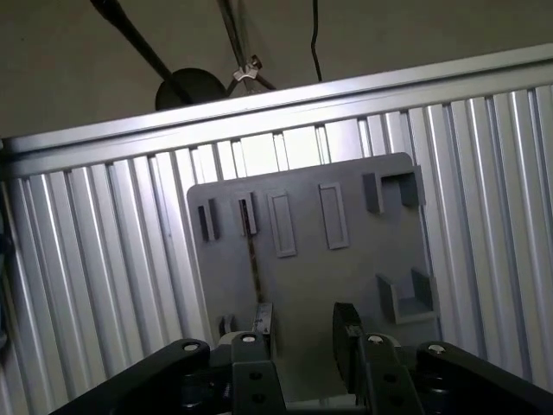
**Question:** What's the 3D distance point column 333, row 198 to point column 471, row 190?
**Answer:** 13.3 centimeters

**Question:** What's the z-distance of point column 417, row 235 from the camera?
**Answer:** 31.2 centimeters

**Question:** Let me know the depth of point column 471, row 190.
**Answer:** 31.8 centimeters

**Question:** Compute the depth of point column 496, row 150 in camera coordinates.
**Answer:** 31.6 centimeters

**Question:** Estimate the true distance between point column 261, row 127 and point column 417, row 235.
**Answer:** 17.5 centimeters

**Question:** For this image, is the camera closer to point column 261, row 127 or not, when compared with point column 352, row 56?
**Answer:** yep

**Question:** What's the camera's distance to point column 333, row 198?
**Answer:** 30.5 centimeters

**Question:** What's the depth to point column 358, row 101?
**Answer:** 31.5 centimeters

